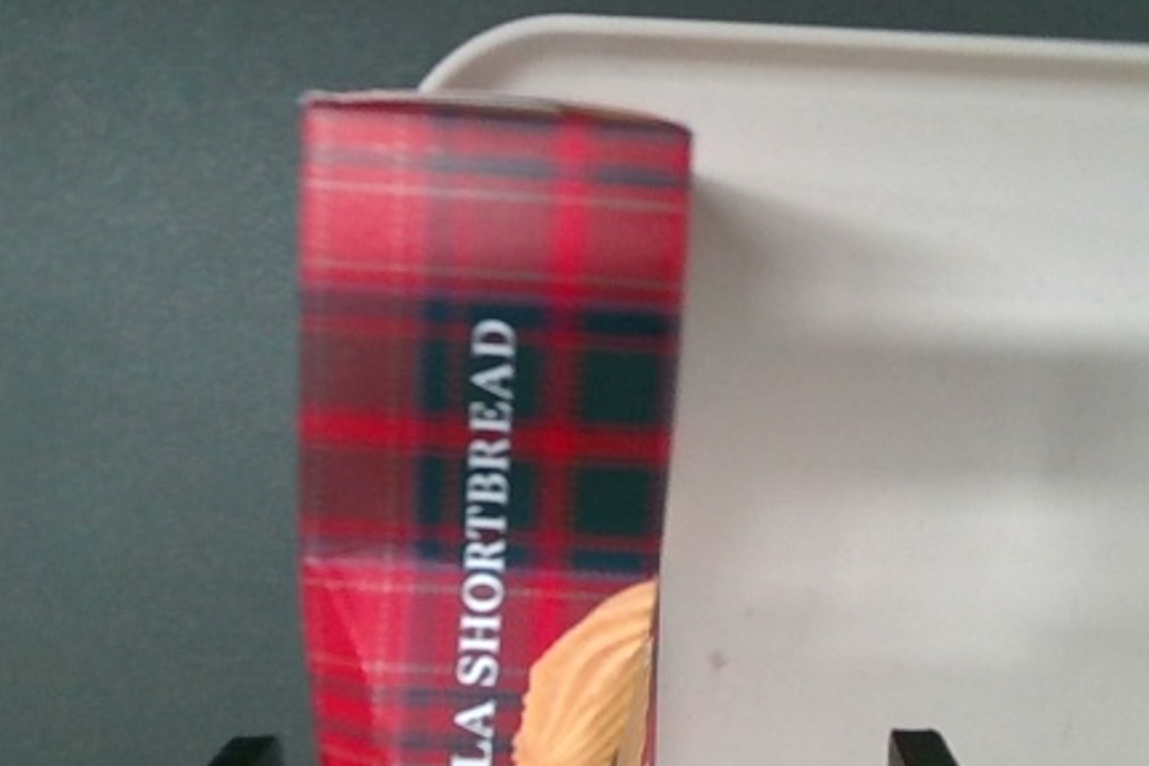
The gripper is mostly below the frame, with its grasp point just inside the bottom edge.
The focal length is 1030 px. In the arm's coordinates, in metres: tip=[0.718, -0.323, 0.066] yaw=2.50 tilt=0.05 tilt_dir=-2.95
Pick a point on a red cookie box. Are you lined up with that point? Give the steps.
Red cookie box: at (493, 559)
Going straight down, the gripper lands at: (579, 740)
Gap right in the image ~ -0.006 m
Gap up in the image ~ 0.044 m
Image right, in the arm's axes = (cos(yaw), sin(yaw)) = (cos(2.50), sin(2.50)) = (-0.801, 0.598)
Image up, in the arm's axes = (-sin(yaw), cos(yaw)) = (-0.598, -0.801)
Move = gap right * image right + gap up * image up = -0.006 * (-0.801, 0.598) + 0.044 * (-0.598, -0.801) = (-0.022, -0.039) m
Goal = tip + move = (0.718, -0.323) + (-0.022, -0.039) = (0.696, -0.362) m
Distance to move = sqrt((-0.022)**2 + (-0.039)**2) = 0.045 m
Lined up (within 0.02 m)? 0.045 >= 0.02, so no
